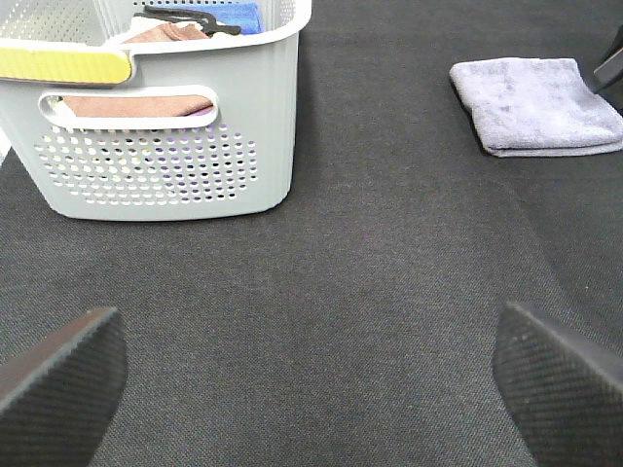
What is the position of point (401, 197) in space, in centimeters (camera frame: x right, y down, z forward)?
(8.8, -1.5, 46.1)

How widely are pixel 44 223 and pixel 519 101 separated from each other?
49.1 cm

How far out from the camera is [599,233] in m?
0.440

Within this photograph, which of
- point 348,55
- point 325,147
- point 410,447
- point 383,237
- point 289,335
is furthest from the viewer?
point 348,55

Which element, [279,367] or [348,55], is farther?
[348,55]

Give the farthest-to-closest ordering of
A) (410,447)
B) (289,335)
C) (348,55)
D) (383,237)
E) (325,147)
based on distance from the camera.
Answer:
(348,55)
(325,147)
(383,237)
(289,335)
(410,447)

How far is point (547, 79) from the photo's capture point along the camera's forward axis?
0.554 m

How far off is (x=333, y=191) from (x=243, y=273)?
123 millimetres

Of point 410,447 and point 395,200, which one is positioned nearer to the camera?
point 410,447

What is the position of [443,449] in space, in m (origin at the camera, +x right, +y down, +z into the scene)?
(0.088, 0.157, 0.319)

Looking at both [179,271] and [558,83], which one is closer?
[179,271]

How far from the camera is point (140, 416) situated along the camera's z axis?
32.7cm

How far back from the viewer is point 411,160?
495mm

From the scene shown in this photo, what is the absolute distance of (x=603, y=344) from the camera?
37.2cm

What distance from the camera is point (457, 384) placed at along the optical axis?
347 millimetres

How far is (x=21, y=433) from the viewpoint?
2.99 inches

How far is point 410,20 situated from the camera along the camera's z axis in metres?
0.673

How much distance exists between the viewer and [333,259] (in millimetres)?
412

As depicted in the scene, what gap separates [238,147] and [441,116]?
27.3cm

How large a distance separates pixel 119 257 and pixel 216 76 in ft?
0.623

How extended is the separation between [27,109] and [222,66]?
135mm

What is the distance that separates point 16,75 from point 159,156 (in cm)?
10.3

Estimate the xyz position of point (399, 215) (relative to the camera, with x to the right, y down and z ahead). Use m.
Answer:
(0.084, 0.003, 0.446)
